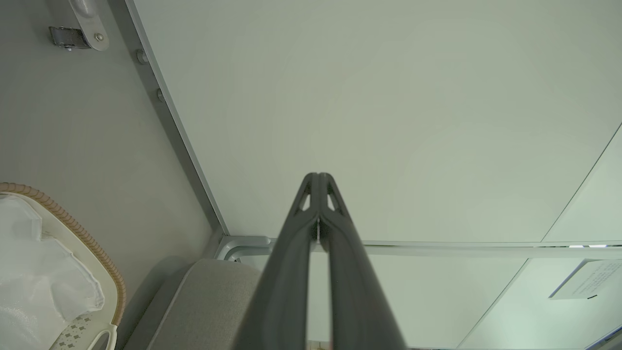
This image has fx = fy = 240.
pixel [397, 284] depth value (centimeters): 95.4
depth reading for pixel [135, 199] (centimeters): 57.8
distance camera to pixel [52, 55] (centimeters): 39.7
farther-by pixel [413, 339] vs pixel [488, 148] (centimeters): 63.9
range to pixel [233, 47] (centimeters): 51.8
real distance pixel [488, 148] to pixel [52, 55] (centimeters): 94.8
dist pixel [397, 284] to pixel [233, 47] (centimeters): 100.4
